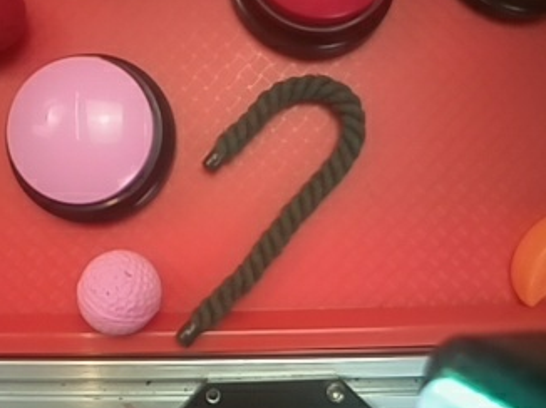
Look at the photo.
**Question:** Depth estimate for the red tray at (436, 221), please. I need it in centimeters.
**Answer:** Depth: 30.2 cm.

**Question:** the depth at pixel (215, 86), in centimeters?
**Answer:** Roughly 29.5 cm.

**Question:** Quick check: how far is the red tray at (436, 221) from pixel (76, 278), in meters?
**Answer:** Approximately 0.193 m.

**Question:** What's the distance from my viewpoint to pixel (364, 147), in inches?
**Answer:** Somewhere near 11.8 in.

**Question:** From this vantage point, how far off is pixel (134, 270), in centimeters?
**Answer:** Approximately 25.8 cm.

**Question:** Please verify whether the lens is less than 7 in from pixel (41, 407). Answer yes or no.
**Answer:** no

